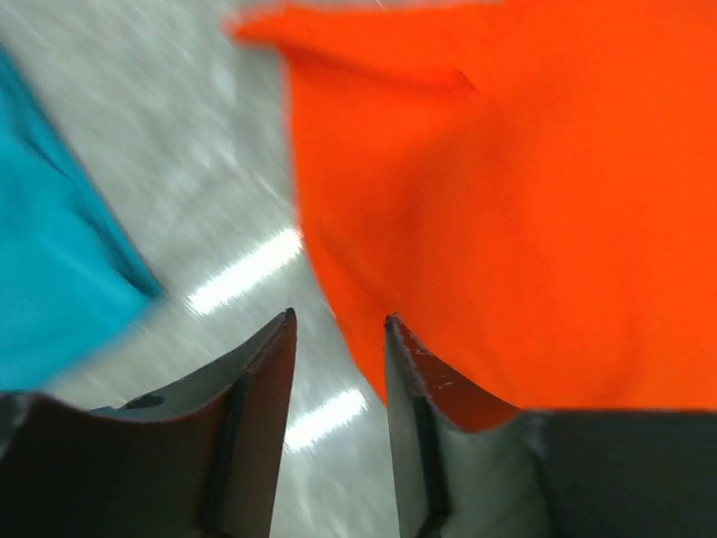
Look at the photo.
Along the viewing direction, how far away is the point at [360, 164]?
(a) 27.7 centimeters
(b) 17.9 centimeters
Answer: a
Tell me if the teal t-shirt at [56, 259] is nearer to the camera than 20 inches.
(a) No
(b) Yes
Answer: b
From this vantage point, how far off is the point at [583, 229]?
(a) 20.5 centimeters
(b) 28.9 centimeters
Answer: b
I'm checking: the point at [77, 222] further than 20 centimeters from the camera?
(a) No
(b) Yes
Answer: b
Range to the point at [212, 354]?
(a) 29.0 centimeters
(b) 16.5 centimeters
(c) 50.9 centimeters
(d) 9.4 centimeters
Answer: a
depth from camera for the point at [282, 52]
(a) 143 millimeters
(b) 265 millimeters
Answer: b
